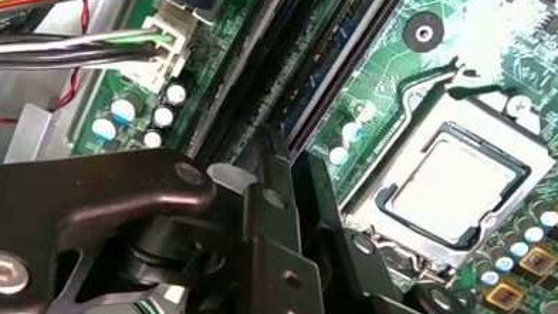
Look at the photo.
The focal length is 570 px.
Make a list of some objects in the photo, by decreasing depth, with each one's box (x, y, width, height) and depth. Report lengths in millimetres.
1. silver computer processor: [344, 90, 211, 179], 183 mm
2. white power connector: [122, 1, 74, 93], 154 mm

